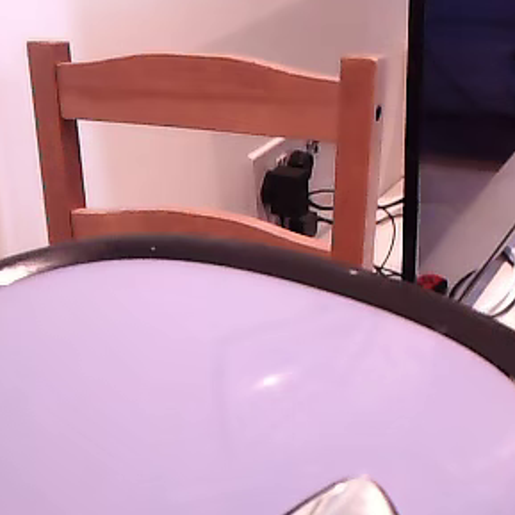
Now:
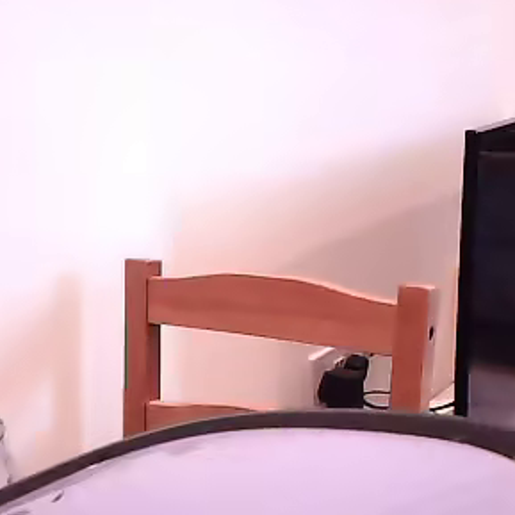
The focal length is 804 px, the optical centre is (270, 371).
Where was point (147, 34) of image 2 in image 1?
out of view
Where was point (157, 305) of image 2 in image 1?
[70, 96]
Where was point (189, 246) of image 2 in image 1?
[102, 20]
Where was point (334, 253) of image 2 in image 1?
[270, 33]
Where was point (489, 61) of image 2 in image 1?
out of view
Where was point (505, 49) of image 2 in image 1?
out of view
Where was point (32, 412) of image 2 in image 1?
out of view
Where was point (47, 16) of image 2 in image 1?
out of view
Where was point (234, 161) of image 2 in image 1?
out of view
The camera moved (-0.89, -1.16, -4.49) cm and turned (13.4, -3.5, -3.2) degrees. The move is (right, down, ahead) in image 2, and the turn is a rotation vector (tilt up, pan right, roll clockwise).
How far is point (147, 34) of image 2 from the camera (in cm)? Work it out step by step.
Match in image 1: out of view, so can't triangulate
Depth ≈ 83.4 cm
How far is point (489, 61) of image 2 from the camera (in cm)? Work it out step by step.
Match in image 1: out of view, so can't triangulate
Depth ≈ 141.2 cm
